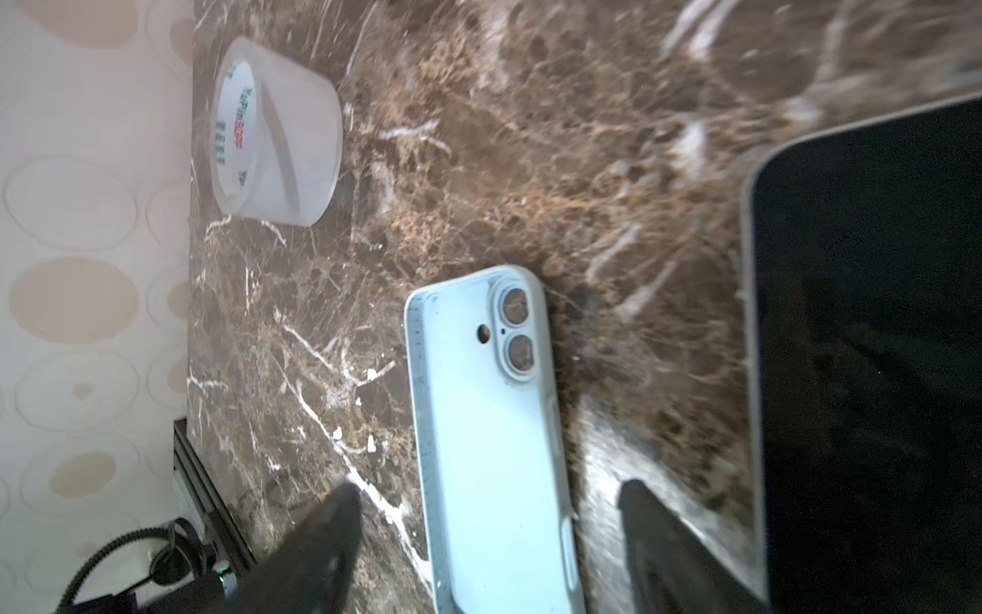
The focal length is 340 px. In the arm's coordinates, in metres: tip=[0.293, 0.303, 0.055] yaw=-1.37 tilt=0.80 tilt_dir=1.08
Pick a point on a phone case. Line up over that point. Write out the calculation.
Phone case: pixel (486, 408)
Where the gripper would land: (560, 453)
Error right in the image ≈ -0.036 m
Error up in the image ≈ 0.009 m
Image right, in the arm's axes = (cos(yaw), sin(yaw)) = (cos(-1.37), sin(-1.37)) = (0.199, -0.980)
Image up, in the arm's axes = (-sin(yaw), cos(yaw)) = (0.980, 0.199)
Move = error right × image right + error up × image up = -0.036 × (0.199, -0.980) + 0.009 × (0.980, 0.199) = (0.002, 0.037) m
New position = tip + move = (0.293, 0.303) + (0.002, 0.037) = (0.295, 0.340) m
Distance to move = √(0.002² + 0.037²) = 0.037 m
Lined up already (within 0.02 m)? 0.037 ≥ 0.02, so no
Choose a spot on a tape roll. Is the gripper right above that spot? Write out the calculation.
Tape roll: pixel (277, 126)
Where the gripper would land: (560, 453)
Error right in the image ≈ -0.152 m
Error up in the image ≈ 0.143 m
Image right, in the arm's axes = (cos(yaw), sin(yaw)) = (cos(-1.37), sin(-1.37)) = (0.199, -0.980)
Image up, in the arm's axes = (-sin(yaw), cos(yaw)) = (0.980, 0.199)
Move = error right × image right + error up × image up = -0.152 × (0.199, -0.980) + 0.143 × (0.980, 0.199) = (0.110, 0.177) m
New position = tip + move = (0.293, 0.303) + (0.110, 0.177) = (0.403, 0.480) m
Distance to move = √(0.110² + 0.177²) = 0.208 m
Lined up (within 0.02 m)? 0.208 ≥ 0.02, so no
